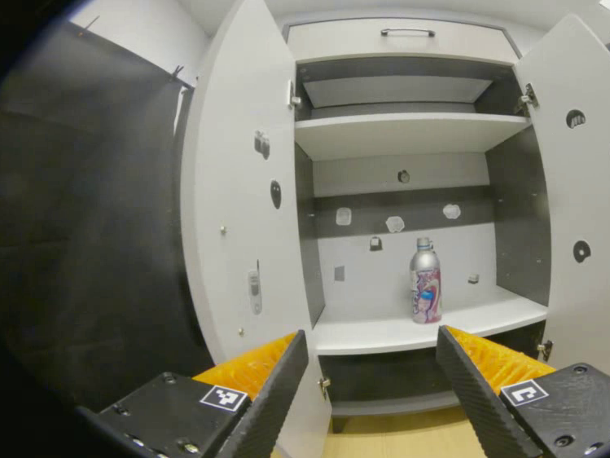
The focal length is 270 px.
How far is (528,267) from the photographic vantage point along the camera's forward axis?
15.96 inches

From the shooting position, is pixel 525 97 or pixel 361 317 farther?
pixel 361 317

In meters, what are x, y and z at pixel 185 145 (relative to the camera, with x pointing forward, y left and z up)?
(0.171, 0.093, 0.067)

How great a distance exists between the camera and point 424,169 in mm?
601

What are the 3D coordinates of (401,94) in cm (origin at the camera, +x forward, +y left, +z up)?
(53.7, -22.0, 38.2)

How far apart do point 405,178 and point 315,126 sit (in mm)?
311

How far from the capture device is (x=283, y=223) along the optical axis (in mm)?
346

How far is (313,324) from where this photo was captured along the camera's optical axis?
49.8 centimetres

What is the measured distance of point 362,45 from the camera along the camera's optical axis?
363mm

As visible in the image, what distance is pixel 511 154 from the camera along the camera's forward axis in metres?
0.424

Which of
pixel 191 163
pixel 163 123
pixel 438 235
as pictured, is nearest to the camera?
pixel 191 163

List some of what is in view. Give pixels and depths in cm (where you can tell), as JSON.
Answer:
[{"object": "tall white cabinet", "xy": [406, 42], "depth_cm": 34.3}, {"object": "light wooden counter", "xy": [382, 451]}]

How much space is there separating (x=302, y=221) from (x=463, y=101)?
56.8 cm

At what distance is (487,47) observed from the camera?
0.986ft

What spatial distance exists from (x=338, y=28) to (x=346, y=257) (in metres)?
0.611

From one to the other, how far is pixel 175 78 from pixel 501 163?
1.259m

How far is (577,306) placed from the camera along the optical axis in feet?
0.750

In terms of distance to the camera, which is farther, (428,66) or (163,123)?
(163,123)
